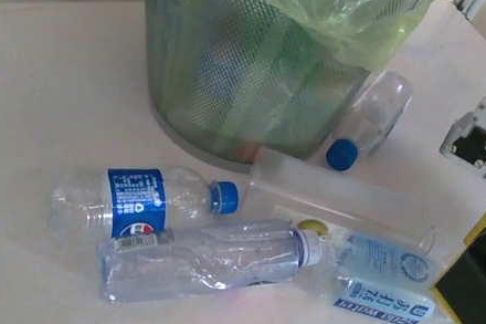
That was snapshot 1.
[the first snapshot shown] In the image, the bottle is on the left.
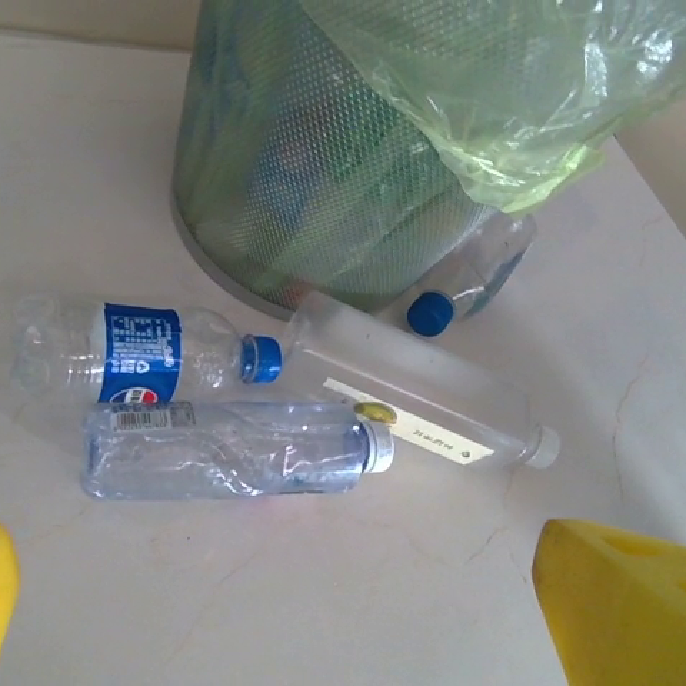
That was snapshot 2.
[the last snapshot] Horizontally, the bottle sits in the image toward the left.
